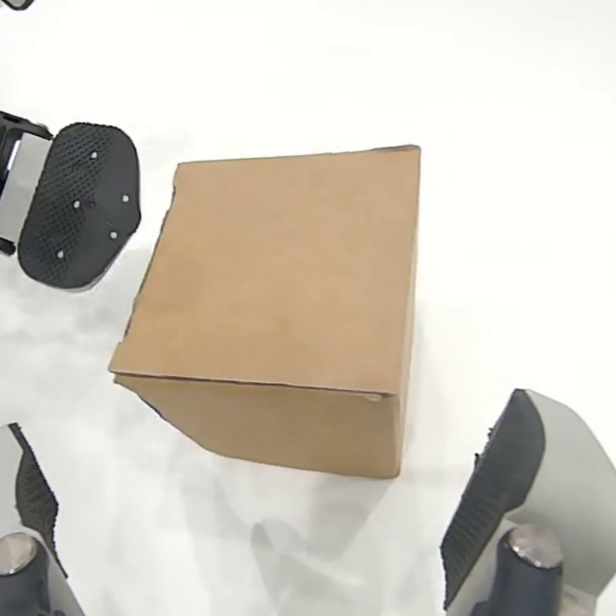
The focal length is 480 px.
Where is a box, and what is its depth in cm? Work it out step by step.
Position in the image: (269, 331)
Endpoints: (140, 289), (412, 313)
Size in the image = sqrt((412 - 140)^2 + (313 - 289)^2) = 273 px
True size ≈ 8.3 cm
Distance from the camera = focal length * true size / size in the image = 480 * 8.3 / 273 = 14.6 cm
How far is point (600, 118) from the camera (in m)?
0.243
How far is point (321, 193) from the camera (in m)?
0.148
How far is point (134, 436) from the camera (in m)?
0.227
